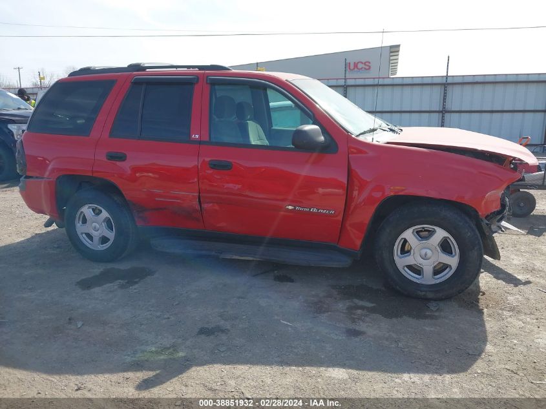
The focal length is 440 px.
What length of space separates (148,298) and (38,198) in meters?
1.91

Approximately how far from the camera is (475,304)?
3766 millimetres

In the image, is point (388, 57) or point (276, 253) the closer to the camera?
point (276, 253)

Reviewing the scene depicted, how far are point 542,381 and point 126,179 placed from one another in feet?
12.3

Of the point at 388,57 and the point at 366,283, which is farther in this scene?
the point at 388,57

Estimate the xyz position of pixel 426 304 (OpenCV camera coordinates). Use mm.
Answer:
(1299, 846, 3758)

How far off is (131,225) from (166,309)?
4.05 feet

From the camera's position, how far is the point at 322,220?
3871mm

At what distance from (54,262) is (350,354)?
3.47 metres

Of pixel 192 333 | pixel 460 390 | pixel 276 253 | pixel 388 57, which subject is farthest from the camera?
pixel 388 57

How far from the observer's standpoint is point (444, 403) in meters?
2.54

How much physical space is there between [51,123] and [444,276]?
13.9 ft

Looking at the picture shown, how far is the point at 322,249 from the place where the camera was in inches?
158

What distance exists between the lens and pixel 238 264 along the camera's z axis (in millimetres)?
4668

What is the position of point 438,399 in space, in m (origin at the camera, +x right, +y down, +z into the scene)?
(0.96, 1.13, 2.57)

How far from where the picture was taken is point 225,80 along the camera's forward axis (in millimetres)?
4227

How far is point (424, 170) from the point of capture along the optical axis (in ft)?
11.7

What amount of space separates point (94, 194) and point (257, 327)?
2.33 meters

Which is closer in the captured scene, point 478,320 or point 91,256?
point 478,320

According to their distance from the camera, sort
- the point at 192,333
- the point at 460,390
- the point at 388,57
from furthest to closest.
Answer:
1. the point at 388,57
2. the point at 192,333
3. the point at 460,390

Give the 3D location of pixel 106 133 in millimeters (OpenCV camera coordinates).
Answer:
(-1673, -716, 4480)

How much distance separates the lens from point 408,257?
3.79 metres

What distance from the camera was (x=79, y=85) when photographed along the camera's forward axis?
4758 millimetres
